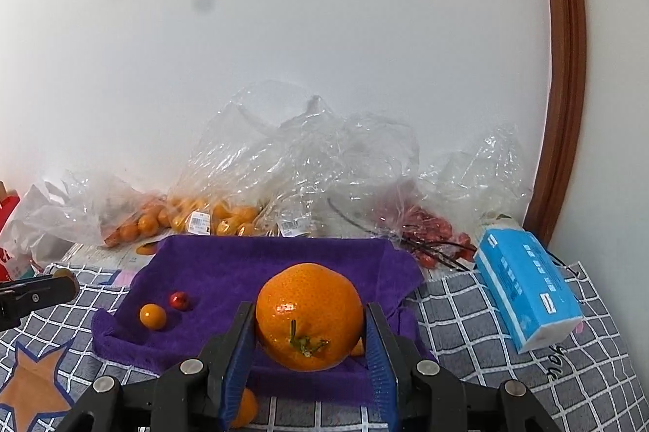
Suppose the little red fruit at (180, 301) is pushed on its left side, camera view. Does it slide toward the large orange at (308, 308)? yes
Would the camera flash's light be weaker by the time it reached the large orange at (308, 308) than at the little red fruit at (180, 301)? no
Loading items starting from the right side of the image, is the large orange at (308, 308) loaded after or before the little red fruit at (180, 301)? before
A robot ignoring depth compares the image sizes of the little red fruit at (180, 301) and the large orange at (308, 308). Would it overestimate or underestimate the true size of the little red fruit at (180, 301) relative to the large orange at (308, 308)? underestimate
